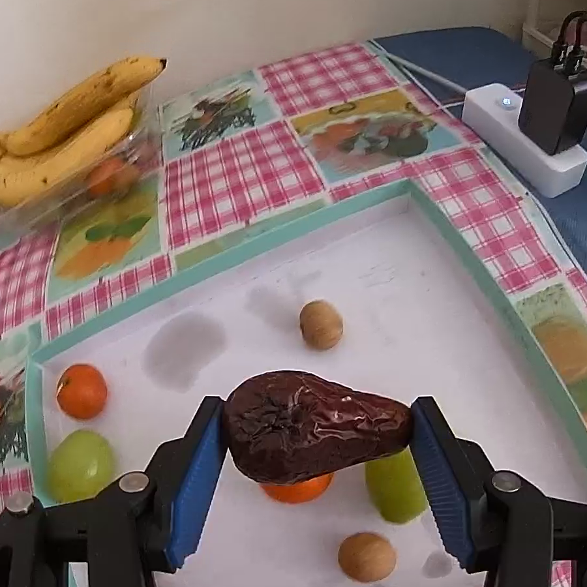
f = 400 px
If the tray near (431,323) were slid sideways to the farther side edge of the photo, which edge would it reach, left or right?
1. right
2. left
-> 2. left
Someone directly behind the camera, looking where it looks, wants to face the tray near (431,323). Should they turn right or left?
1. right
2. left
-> 1. right
